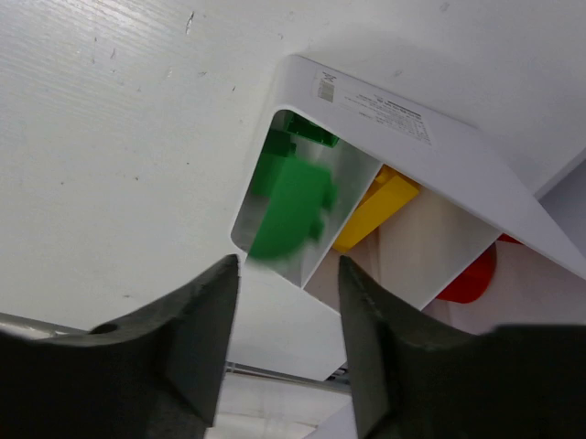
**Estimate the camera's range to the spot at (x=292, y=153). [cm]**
22.2 cm.

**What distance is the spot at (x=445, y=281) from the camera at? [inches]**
6.5 in.

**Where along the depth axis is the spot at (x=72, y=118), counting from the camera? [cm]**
23.3 cm.

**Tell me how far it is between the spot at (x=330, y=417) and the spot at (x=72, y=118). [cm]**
52.4 cm.

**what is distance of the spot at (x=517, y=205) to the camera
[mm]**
164 mm.

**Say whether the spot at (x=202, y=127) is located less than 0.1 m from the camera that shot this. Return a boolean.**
False

